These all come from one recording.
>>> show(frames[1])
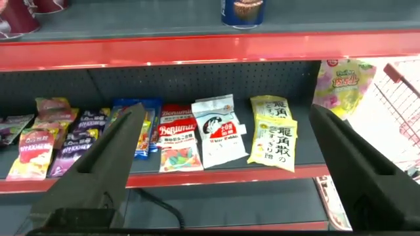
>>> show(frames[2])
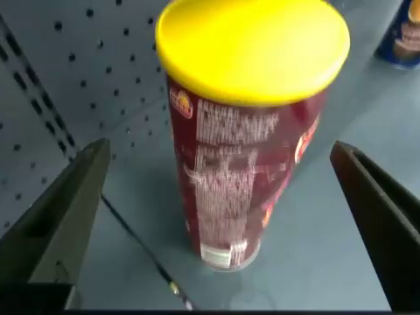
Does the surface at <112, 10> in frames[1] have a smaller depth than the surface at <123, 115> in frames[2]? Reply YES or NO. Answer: NO
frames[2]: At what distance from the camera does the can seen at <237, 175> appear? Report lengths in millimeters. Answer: approx. 134 mm
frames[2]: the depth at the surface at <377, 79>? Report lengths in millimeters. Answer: approx. 421 mm
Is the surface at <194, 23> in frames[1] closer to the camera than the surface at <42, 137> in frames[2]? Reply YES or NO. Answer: NO
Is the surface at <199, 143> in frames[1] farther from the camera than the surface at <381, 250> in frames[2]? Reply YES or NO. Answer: YES
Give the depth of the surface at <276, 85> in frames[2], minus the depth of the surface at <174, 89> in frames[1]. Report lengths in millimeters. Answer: -686 mm
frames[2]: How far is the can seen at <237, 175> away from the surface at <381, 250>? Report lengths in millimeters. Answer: approx. 62 mm
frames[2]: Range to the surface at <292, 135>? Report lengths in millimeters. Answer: approx. 117 mm
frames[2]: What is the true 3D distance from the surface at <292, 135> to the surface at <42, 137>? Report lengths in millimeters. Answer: approx. 233 mm
